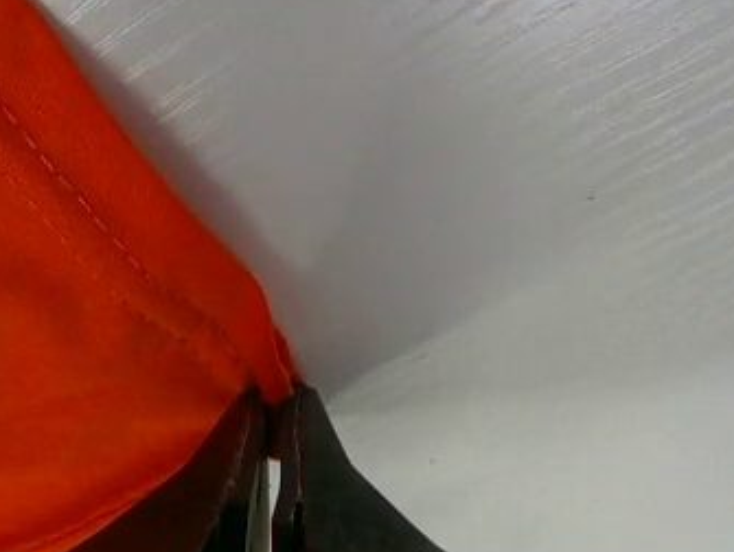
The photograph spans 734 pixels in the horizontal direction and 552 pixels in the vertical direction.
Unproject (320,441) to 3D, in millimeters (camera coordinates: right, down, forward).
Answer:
(-6, 22, 115)

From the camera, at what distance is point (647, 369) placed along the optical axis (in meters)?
0.15

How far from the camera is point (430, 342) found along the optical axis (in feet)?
0.48

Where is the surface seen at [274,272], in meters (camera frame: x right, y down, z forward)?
(-0.014, 0.000, 0.135)

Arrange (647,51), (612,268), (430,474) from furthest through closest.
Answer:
1. (430,474)
2. (612,268)
3. (647,51)

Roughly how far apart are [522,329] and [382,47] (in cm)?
5.5

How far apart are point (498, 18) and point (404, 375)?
0.06 m

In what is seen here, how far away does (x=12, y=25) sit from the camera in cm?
10.8

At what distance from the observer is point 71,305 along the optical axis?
0.431ft

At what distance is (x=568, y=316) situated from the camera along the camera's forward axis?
0.14 metres

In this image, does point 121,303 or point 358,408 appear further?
point 358,408

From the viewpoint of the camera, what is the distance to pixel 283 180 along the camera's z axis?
125 mm

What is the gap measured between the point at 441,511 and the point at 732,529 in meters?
0.06

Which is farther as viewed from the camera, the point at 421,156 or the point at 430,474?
the point at 430,474

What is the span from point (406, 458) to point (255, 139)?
7.2cm

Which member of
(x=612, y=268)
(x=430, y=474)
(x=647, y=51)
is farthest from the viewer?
(x=430, y=474)

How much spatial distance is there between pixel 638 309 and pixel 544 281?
0.02m

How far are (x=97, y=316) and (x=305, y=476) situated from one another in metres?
0.05

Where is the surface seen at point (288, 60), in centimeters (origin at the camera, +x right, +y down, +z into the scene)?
(-1.0, -2.8, 11.5)

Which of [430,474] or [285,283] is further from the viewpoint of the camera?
[430,474]

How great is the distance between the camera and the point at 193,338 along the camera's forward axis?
138mm

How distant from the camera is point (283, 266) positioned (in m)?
0.13

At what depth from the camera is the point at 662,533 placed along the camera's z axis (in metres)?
0.18
